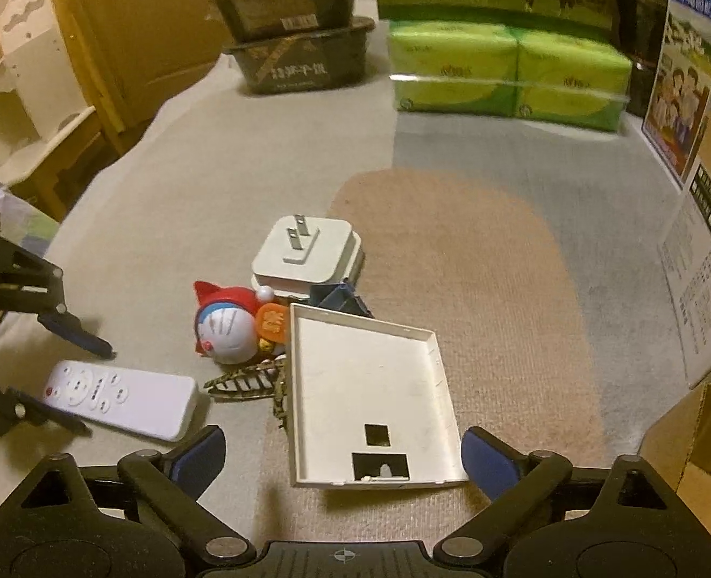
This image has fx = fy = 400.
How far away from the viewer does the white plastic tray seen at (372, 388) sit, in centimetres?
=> 18.7
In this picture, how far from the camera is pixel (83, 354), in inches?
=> 9.9
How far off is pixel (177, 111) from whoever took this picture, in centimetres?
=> 53.0
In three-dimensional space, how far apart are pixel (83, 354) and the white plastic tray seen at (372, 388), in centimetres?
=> 22.5
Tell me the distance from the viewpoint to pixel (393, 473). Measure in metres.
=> 0.160
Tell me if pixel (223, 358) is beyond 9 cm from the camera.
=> Yes.
